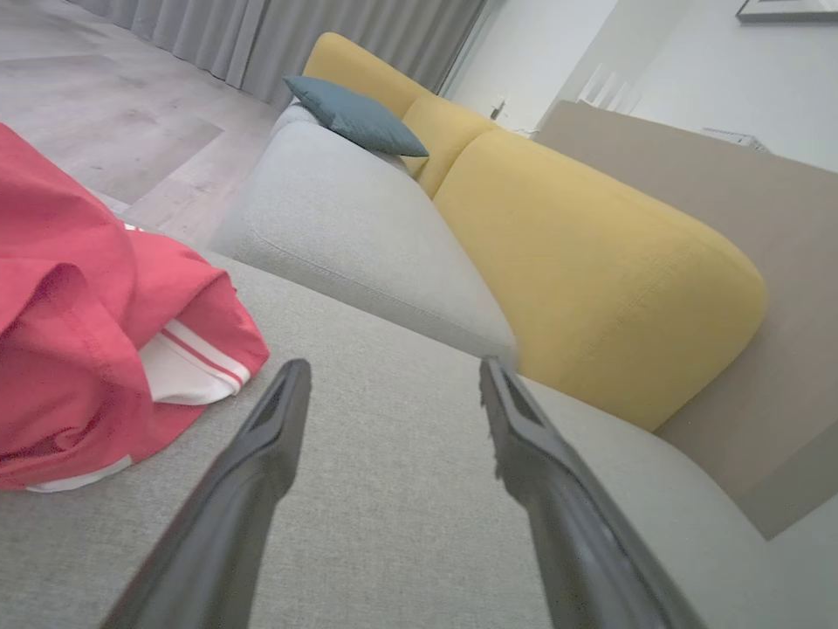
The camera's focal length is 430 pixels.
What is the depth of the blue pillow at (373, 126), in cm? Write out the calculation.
Real span ≈ 64.4 cm
Opposite edges: (285, 79), (428, 155)
Apparent span = √((428 - 285)² + (155 - 79)²) = 162 px
Distance = focal length · real span / apparent span = 430 · 64.4 / 162 = 170.9 cm
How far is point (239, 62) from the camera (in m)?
3.12
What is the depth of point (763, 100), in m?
1.23
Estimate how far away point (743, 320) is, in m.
0.72
